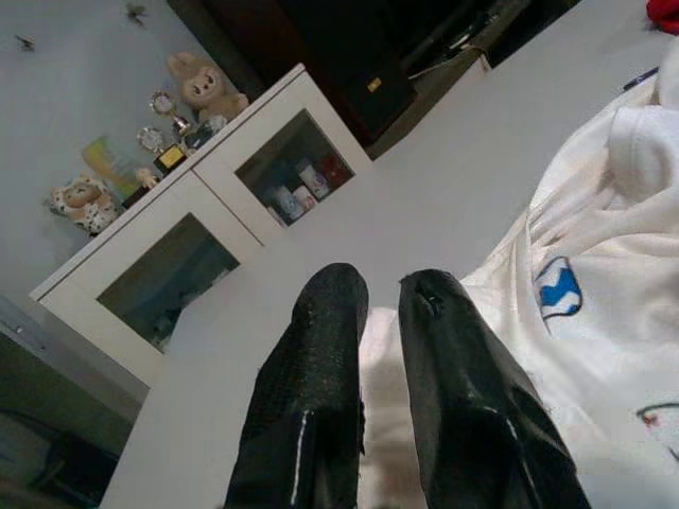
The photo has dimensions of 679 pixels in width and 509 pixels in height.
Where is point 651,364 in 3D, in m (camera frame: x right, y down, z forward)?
(0.105, 0.037, 0.146)

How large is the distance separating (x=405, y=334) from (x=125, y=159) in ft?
3.956

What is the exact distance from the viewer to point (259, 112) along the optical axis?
0.969m

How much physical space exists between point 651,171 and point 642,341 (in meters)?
0.087

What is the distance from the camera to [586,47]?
1.562 feet

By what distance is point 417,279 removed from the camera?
0.089 m

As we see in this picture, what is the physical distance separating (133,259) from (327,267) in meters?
0.863

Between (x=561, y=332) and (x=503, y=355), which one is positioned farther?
(x=561, y=332)

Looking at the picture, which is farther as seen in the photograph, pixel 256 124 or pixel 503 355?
pixel 256 124

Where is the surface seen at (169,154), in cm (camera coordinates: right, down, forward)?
(-44.4, -25.7, 111.2)

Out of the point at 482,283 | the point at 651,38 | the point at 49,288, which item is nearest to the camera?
the point at 482,283

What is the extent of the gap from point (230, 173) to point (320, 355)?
0.923m

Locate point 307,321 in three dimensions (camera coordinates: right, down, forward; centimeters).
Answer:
(-0.6, 1.1, 7.4)

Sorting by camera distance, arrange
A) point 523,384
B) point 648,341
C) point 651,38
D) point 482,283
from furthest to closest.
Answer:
point 651,38 → point 482,283 → point 648,341 → point 523,384

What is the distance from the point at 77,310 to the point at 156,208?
24.1 cm

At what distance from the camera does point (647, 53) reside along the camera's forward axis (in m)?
0.372

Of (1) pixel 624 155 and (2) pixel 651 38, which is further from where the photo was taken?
(2) pixel 651 38

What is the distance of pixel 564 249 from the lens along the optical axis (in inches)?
8.65

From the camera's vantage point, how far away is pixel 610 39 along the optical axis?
1.469 feet

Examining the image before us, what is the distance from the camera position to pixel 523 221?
273mm

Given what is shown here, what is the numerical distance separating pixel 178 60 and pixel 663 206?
1.272 m

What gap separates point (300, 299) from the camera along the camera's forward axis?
8.7 cm

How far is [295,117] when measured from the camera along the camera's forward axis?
1025mm
